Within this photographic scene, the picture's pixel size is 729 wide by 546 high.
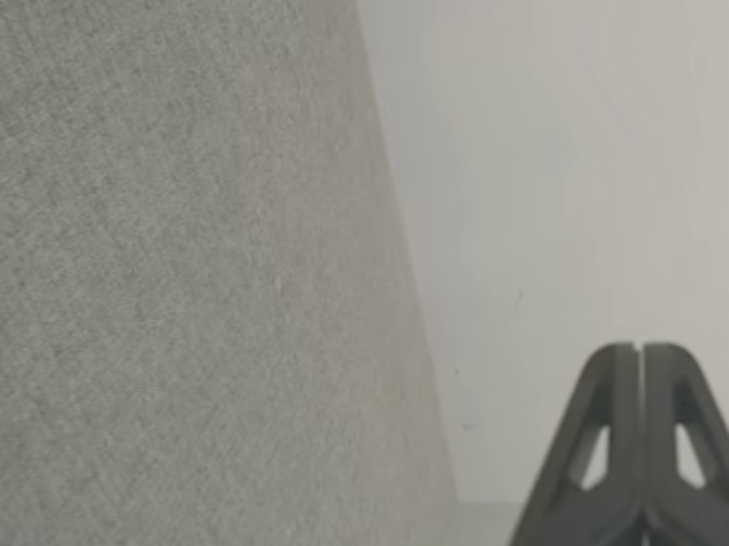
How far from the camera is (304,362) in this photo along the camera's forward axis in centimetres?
33.9

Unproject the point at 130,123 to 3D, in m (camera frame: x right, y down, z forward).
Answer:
(-0.054, -0.037, 0.238)

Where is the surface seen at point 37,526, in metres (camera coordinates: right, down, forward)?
(-0.065, 0.052, 0.217)

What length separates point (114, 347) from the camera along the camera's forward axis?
23.7 cm

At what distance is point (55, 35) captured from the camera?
215 millimetres

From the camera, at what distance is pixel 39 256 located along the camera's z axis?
212 millimetres

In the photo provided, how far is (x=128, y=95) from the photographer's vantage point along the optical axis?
0.238 m

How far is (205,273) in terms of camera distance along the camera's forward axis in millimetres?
273

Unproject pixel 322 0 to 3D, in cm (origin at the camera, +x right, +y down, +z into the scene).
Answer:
(-1.6, -10.6, 36.0)

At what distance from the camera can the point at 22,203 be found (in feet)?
0.681

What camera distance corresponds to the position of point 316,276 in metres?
0.348

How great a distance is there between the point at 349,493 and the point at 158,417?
0.151 metres

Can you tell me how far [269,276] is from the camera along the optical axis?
0.312 m
